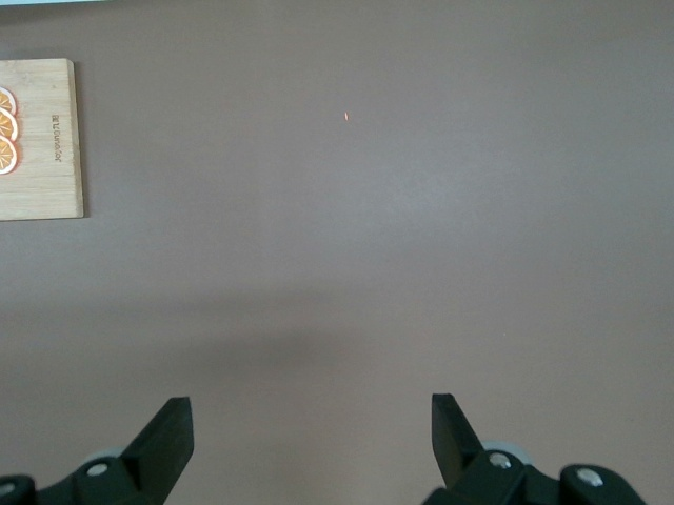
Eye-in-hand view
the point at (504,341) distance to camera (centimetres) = 63
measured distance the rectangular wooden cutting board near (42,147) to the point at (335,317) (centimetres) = 52
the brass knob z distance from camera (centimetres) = brass knob not found
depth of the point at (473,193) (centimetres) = 61
